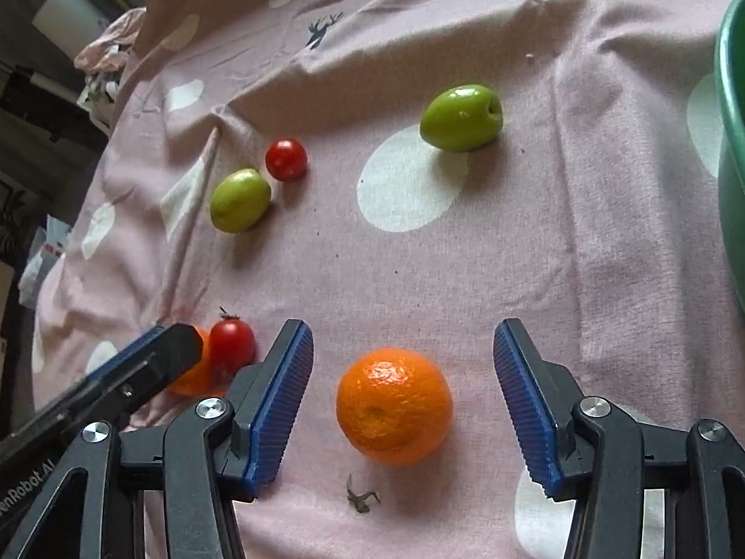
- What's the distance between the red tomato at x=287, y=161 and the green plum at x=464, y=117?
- The distance is about 12.1 cm.
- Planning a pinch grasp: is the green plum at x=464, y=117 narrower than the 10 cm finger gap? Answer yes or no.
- yes
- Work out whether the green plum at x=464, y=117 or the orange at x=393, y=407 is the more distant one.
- the green plum
